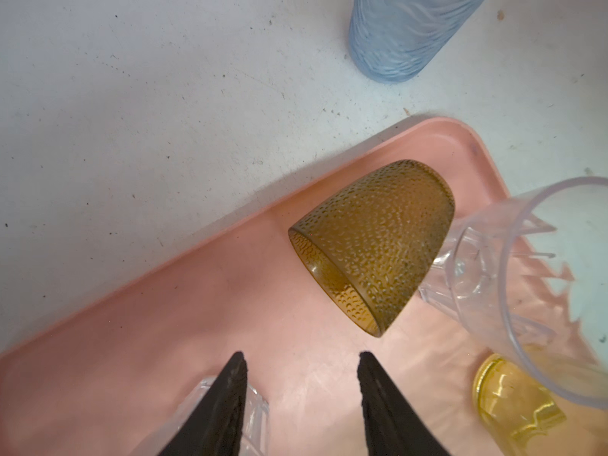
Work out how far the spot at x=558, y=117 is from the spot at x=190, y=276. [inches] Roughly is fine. ~12 inches
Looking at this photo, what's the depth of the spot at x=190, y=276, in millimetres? 180 millimetres.
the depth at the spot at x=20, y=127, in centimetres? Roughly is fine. 18 centimetres or so.
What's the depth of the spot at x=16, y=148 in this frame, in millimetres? Roughly 181 millimetres from the viewpoint.
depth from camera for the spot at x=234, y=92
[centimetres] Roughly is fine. I'd say 19 centimetres.
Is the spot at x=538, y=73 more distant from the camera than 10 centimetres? yes
